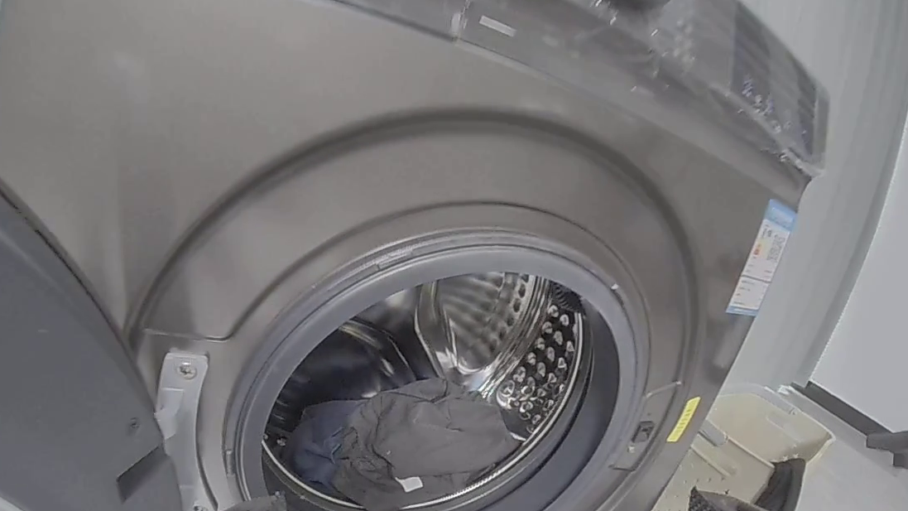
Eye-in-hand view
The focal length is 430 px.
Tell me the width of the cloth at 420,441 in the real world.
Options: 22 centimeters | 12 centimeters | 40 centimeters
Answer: 12 centimeters
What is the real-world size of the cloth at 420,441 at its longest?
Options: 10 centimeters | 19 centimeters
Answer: 19 centimeters
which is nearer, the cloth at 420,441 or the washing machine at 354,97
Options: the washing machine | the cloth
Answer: the washing machine
